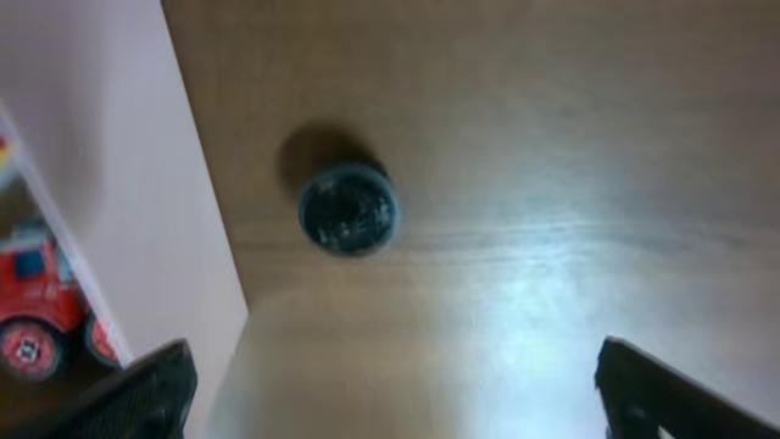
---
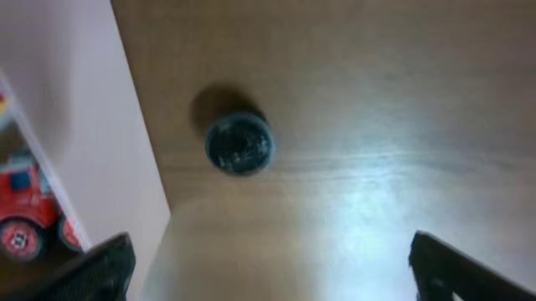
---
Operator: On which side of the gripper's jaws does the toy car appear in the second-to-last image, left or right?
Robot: Left
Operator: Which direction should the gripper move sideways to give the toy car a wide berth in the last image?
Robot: Right
